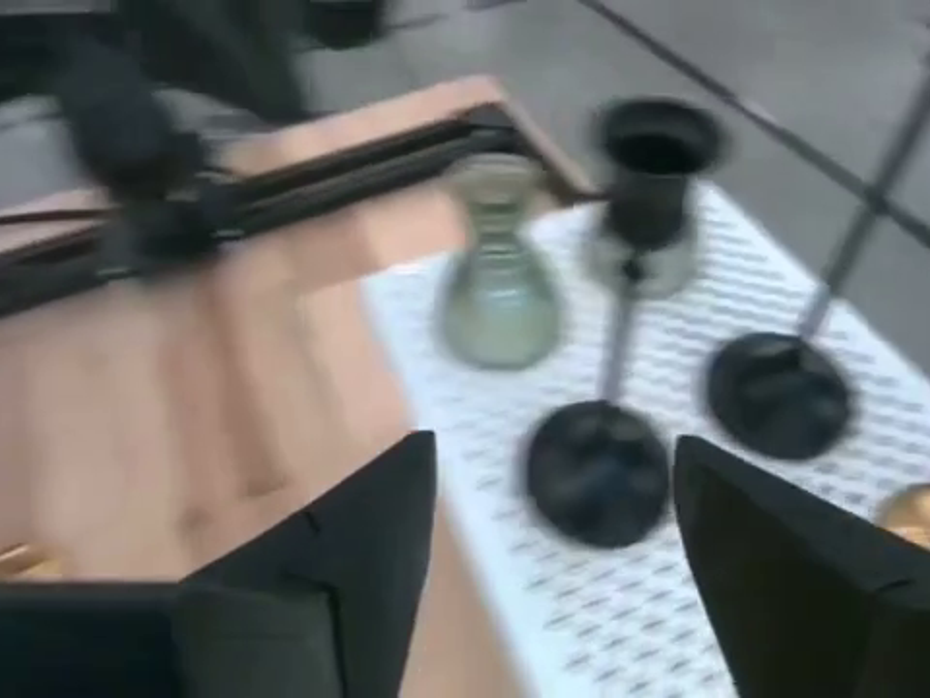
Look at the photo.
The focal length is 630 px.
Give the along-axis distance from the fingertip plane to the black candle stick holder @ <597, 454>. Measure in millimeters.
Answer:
Approximately 125 mm.
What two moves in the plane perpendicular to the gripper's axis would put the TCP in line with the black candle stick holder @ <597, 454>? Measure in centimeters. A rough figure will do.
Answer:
It's 3 cm to the right and 7 cm down in the gripper's frame.
